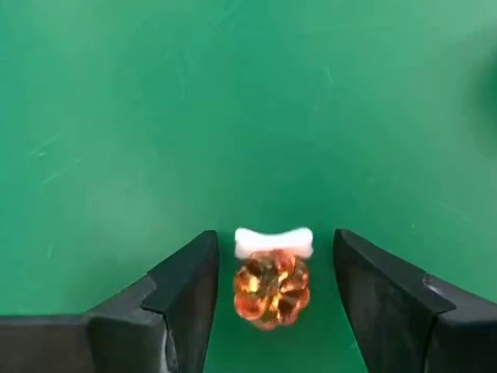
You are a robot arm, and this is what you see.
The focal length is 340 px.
Along the viewing direction, how far away is the white bone trinket @ (272, 240) in inches?
Answer:
4.0 inches
Which way and how far, horizontally and vertically, to line the fingers up with the white bone trinket @ (272, 240) in inches?
Answer:
0.1 inches left and 0.2 inches up
